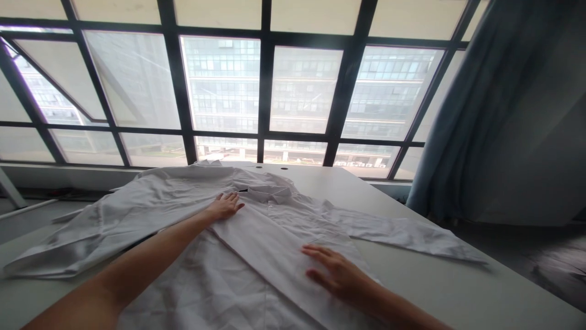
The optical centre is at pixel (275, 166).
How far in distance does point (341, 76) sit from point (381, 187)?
173.3cm

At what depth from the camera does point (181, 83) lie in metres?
1.401

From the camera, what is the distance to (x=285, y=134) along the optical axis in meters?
1.556

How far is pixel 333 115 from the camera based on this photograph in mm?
1510

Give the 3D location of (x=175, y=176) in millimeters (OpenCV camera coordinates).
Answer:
(-494, 67, 724)

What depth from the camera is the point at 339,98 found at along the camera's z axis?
1.458 meters

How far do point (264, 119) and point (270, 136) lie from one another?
22.4cm

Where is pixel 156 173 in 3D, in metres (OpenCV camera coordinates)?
(-0.582, 0.043, 0.719)

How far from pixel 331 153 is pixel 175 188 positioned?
5.165ft

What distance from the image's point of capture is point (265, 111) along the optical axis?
1484 mm

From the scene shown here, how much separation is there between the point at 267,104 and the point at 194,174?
1.177m

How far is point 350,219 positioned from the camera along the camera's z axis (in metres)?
0.515

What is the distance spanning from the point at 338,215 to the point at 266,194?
29.4 centimetres

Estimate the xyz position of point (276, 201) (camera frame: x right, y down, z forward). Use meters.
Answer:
(0.004, 0.189, 0.593)

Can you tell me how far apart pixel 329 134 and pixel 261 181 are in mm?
1255

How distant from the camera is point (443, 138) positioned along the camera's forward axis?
1444mm

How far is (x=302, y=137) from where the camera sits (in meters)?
1.608

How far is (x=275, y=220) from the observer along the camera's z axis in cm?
48.1
